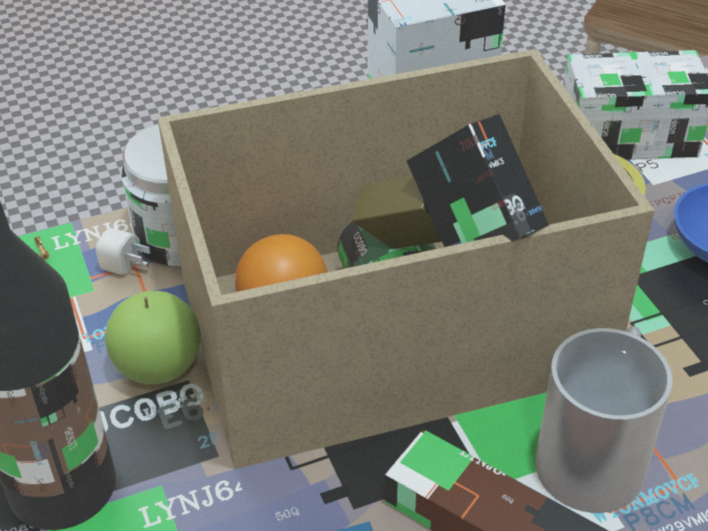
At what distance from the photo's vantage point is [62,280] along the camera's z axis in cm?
68.8

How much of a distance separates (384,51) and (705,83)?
29.8 cm

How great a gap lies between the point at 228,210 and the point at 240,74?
192.8 centimetres

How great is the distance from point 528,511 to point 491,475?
0.04 m

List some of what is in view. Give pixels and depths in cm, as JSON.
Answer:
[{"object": "box", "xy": [396, 213], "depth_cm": 81.1}, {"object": "charger", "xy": [119, 251], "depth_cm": 93.9}]

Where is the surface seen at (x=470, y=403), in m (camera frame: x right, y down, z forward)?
(0.086, 0.102, 0.848)

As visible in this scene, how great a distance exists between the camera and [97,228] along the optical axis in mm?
1003

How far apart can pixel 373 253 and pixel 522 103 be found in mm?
178

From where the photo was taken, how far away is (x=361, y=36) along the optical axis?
2.90m

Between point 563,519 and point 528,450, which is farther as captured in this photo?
point 528,450

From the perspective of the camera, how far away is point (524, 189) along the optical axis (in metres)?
0.74

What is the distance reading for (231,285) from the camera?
3.109 ft

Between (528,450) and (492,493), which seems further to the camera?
(528,450)

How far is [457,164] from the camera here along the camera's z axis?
75.5 centimetres

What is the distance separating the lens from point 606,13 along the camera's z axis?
83.35 inches

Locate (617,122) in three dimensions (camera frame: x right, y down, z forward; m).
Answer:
(0.239, -0.130, 1.033)

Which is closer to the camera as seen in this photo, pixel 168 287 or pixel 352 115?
pixel 352 115

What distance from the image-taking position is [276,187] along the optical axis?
906 millimetres
